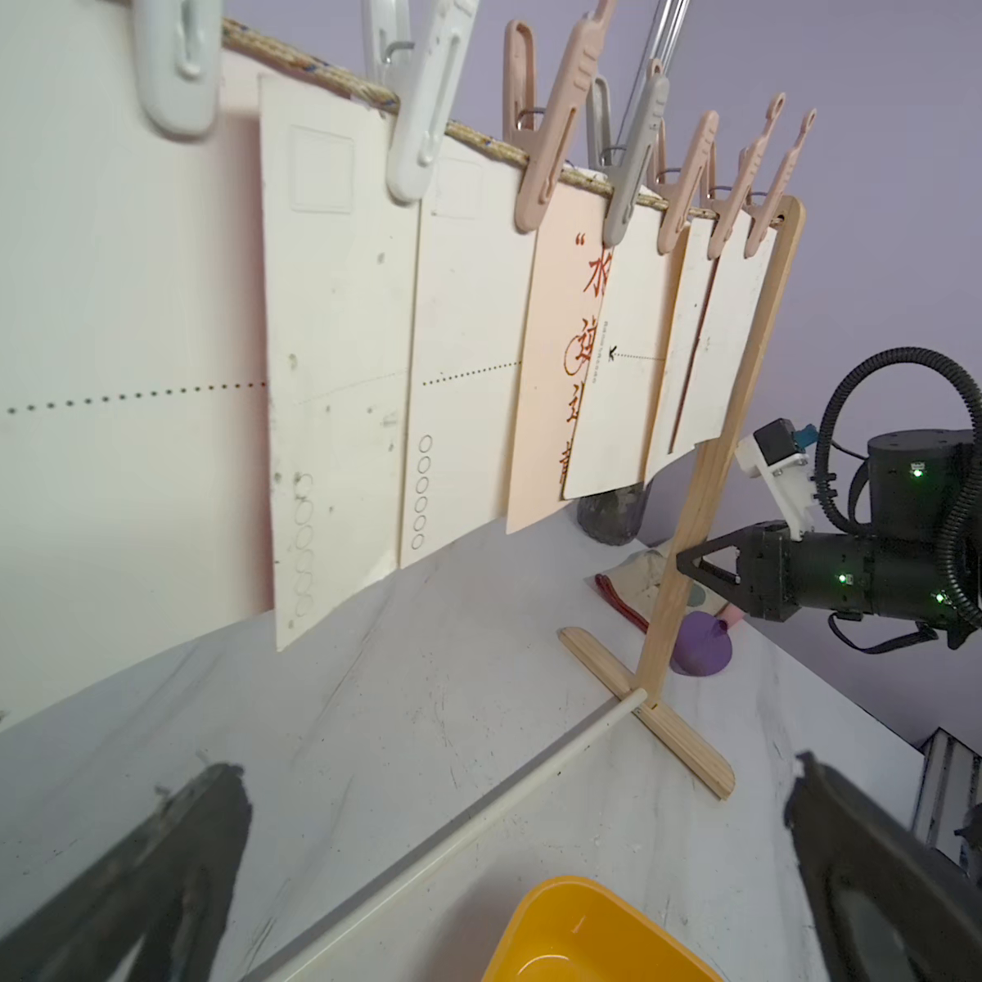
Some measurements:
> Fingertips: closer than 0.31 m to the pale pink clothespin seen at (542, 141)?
Yes.
